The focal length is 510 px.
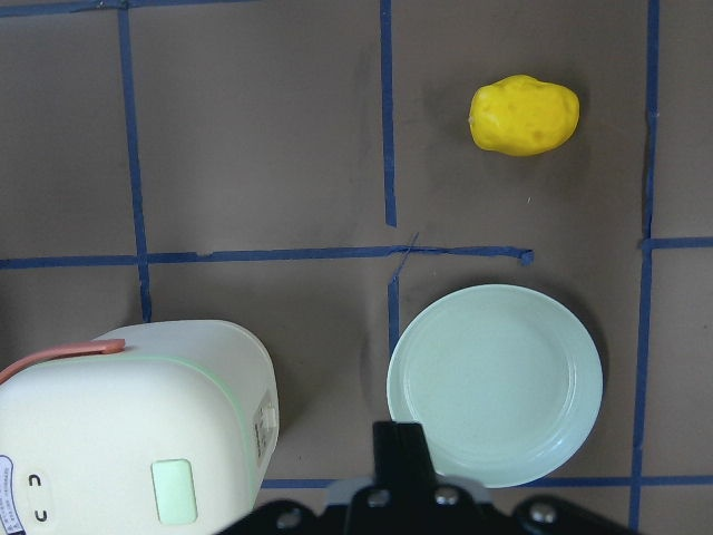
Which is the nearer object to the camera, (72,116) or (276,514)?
(276,514)

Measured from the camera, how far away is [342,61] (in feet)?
1.549

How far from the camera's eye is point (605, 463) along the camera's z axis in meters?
0.512

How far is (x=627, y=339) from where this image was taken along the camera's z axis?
19.46 inches

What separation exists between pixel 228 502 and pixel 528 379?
297 mm

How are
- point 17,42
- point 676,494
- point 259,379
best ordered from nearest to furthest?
point 259,379 < point 17,42 < point 676,494

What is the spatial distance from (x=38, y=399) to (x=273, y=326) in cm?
21.5

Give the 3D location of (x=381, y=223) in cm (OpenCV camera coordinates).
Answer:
(1.7, -3.9, 49.1)

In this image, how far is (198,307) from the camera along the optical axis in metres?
0.512

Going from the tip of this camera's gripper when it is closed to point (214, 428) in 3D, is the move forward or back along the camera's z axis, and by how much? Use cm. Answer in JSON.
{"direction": "forward", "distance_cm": 18.2}

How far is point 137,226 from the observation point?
19.79 inches

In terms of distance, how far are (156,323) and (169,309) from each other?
0.115 feet

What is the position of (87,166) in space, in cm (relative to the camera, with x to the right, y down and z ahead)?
(-26.6, -9.4, 49.6)

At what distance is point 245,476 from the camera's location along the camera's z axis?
14.12 inches

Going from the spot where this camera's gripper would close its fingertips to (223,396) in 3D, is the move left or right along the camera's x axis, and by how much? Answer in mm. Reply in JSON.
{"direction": "left", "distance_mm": 107}

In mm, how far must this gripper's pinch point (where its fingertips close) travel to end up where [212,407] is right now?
220

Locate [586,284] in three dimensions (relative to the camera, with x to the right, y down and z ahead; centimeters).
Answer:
(21.2, 2.0, 48.9)

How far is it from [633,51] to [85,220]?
1.760ft

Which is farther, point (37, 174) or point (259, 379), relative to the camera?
point (37, 174)

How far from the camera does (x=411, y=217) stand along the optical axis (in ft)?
1.605

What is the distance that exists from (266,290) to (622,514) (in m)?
0.424

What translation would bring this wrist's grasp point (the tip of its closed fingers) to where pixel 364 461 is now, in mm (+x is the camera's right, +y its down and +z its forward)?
(-9, 142, 365)

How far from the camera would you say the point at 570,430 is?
0.492 meters

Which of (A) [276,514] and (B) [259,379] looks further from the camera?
(B) [259,379]

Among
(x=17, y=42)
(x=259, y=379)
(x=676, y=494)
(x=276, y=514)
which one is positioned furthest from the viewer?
(x=676, y=494)

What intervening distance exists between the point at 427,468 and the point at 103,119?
19.08 inches

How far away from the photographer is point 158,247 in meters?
0.505
